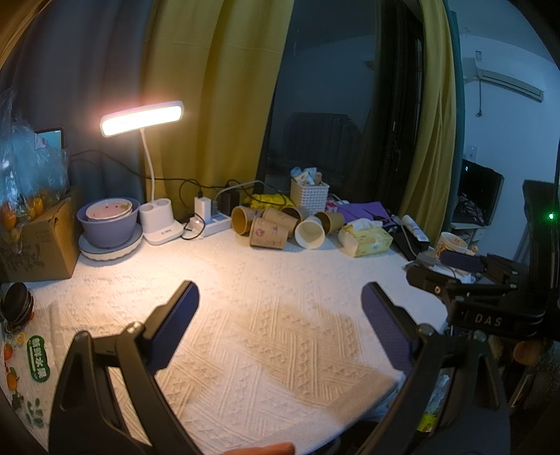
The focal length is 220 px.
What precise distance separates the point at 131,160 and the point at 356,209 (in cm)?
70.4

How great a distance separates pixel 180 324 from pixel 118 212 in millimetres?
469

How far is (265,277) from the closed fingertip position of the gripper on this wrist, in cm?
29.4

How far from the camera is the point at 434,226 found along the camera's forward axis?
1.010m

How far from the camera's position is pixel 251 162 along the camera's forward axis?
0.600 meters

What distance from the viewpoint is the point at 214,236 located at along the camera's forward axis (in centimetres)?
53.3

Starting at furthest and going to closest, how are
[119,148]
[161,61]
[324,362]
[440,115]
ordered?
[440,115] → [119,148] → [161,61] → [324,362]

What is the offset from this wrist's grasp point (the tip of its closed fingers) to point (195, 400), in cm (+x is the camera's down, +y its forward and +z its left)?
(16.6, 4.2, 9.7)

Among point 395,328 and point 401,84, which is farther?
point 401,84

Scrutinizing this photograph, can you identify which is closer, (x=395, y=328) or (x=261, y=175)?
(x=395, y=328)

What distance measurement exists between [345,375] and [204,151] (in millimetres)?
570

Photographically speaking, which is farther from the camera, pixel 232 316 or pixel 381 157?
pixel 381 157

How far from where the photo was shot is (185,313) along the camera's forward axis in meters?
0.094

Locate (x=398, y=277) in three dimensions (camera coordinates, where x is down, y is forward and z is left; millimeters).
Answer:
(119, 442, -282)

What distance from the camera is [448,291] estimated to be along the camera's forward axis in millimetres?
118

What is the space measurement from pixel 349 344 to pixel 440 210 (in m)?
1.112

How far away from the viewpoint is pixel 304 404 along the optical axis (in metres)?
0.189

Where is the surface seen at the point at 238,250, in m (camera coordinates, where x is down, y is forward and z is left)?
(0.053, 0.491, 0.097)

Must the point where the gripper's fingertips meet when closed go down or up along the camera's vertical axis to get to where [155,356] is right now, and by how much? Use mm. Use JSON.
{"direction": "down", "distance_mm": 17}

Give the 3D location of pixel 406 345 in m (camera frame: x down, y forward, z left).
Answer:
(0.047, 0.064, -0.050)

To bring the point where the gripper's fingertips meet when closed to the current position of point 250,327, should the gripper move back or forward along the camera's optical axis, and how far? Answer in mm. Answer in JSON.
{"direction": "forward", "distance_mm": 167}

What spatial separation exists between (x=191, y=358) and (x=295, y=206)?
539 mm

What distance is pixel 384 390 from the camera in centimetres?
20.1

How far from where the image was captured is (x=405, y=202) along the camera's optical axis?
3.527 feet

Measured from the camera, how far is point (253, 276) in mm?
411

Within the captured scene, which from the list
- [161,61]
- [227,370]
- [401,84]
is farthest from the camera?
[401,84]

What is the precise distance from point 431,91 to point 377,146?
1.657 ft
